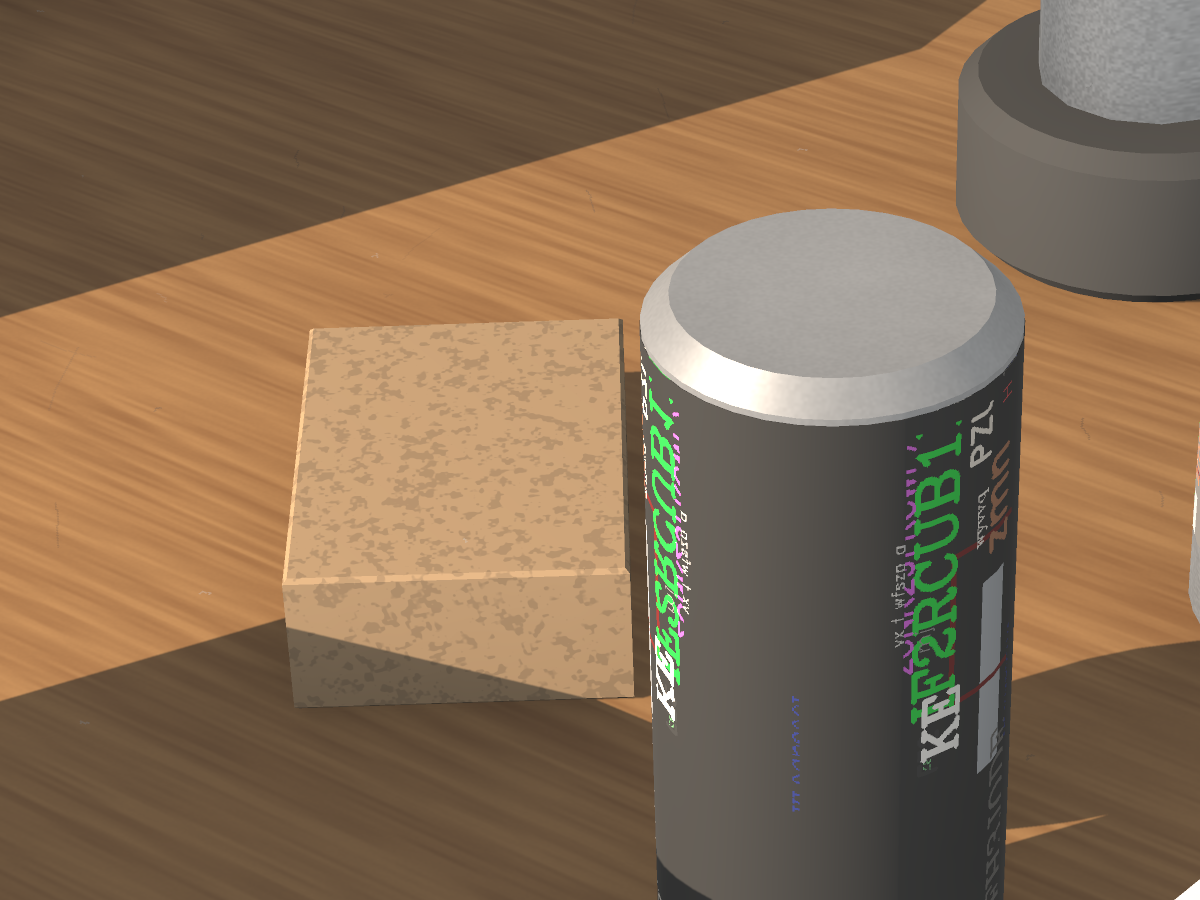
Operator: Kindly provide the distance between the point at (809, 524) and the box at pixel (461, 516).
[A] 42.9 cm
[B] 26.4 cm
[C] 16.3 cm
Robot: C
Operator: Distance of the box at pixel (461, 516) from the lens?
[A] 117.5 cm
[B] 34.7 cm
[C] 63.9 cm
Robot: C
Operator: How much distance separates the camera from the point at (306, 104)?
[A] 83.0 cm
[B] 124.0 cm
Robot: A
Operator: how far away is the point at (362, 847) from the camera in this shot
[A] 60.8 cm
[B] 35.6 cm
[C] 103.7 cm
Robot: A
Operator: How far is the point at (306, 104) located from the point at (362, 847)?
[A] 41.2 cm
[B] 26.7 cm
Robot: B
